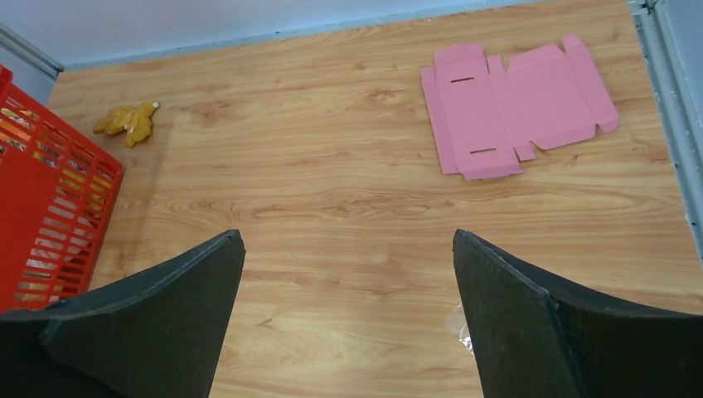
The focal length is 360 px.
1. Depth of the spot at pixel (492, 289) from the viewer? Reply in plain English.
Its depth is about 10.6 cm.
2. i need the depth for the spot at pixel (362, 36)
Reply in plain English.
About 61.8 cm.
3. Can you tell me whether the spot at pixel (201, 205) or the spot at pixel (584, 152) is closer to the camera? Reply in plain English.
The spot at pixel (584, 152) is nearer.
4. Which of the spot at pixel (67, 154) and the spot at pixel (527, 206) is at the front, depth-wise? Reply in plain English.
That's the spot at pixel (527, 206).
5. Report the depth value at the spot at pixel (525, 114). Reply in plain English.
That's 48.7 cm.
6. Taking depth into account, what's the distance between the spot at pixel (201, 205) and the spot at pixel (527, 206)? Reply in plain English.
roughly 48.2 cm
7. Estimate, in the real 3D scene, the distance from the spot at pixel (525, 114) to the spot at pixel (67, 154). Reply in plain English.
~66.8 cm
